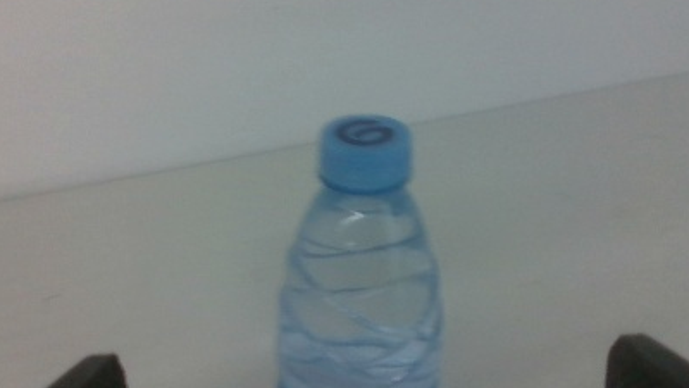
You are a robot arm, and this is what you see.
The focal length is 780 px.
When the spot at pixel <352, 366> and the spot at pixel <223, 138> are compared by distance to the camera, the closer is the spot at pixel <352, 366>.
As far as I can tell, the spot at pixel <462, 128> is 635 millimetres from the camera.
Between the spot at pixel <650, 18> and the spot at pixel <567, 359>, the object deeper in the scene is the spot at pixel <650, 18>.
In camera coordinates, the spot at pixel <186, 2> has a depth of 532 millimetres.
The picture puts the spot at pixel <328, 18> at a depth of 581 millimetres.
